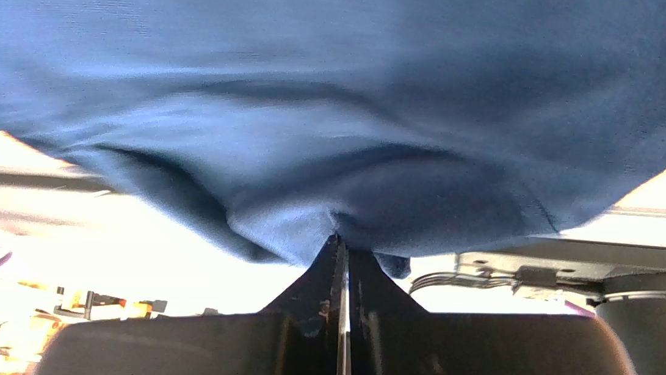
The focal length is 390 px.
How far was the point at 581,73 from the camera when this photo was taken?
88mm

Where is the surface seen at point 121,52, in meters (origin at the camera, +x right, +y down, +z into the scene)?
(-0.058, -0.037, 0.111)

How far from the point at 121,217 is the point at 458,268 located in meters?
0.220

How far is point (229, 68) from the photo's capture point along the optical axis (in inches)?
4.28

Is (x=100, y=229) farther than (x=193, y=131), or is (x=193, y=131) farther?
(x=100, y=229)

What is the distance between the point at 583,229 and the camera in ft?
0.516

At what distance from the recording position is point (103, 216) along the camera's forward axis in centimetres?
27.6

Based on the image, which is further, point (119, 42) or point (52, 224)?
point (52, 224)

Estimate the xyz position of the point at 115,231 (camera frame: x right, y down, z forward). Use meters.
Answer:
(-0.166, 0.034, 0.307)

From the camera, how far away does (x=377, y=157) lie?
13.3cm

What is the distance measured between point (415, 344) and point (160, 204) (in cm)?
16.0

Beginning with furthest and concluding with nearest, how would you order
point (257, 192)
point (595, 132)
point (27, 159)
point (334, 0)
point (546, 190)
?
point (27, 159) → point (257, 192) → point (546, 190) → point (595, 132) → point (334, 0)

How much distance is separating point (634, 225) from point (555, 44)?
0.347 feet

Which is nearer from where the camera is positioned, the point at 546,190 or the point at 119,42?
the point at 119,42

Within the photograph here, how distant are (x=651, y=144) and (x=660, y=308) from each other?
0.097 m

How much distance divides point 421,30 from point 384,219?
73mm

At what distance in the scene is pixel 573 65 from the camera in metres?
0.086

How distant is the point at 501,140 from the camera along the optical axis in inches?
4.50

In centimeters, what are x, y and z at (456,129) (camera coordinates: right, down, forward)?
(3.6, -1.7, 11.3)

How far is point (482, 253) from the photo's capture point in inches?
7.77

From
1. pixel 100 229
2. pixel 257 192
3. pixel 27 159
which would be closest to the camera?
pixel 257 192

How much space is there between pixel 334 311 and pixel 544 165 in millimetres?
86

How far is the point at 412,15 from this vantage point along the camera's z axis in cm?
8.3
